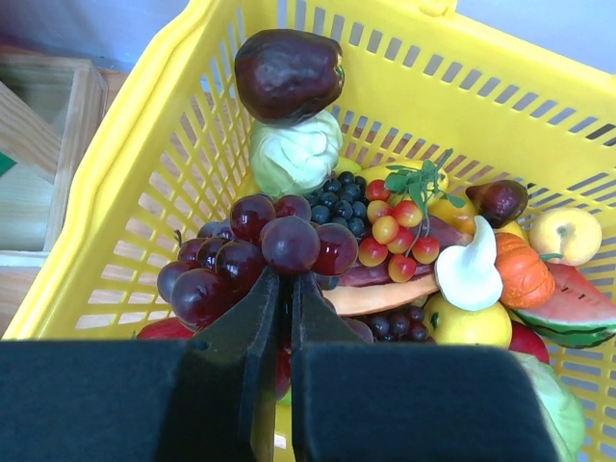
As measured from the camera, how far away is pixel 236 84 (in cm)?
30.4

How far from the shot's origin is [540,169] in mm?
358

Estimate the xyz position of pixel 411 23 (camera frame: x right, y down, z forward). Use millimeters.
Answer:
(76, -146, 265)

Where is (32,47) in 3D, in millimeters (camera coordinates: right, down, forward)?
(-359, -238, 488)

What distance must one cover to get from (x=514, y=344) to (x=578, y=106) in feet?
0.751

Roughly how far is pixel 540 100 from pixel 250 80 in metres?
0.225

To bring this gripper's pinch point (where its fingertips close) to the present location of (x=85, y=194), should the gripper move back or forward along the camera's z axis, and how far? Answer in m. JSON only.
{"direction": "forward", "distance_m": 0.049}

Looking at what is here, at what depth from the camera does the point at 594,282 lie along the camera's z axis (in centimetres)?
37.9

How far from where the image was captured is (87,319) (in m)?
0.222

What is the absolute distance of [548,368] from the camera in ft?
0.977

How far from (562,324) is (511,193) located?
5.15 inches

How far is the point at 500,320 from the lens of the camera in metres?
0.341

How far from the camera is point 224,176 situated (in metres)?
0.404

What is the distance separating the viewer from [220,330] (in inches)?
3.31

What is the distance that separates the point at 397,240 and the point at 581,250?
0.652 ft

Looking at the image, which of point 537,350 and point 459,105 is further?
point 537,350

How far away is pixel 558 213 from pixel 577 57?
0.146 meters

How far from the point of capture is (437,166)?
0.360m

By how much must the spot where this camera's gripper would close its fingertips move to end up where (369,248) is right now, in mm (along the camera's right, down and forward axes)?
(63, -2, 184)

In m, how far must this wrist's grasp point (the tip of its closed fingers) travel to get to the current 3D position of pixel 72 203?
0.130

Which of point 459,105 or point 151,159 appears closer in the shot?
point 151,159

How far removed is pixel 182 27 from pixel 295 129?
0.125 m

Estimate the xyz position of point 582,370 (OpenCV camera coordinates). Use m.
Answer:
(0.268, 0.137, 0.357)

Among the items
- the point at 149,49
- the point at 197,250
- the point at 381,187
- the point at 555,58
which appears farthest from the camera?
the point at 381,187

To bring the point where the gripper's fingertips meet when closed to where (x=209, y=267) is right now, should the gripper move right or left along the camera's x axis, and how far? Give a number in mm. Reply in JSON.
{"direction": "left", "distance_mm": 31}

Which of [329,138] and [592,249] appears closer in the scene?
[329,138]

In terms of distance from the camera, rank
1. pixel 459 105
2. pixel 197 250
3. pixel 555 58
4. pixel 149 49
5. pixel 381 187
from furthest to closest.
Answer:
pixel 381 187 → pixel 459 105 → pixel 555 58 → pixel 149 49 → pixel 197 250
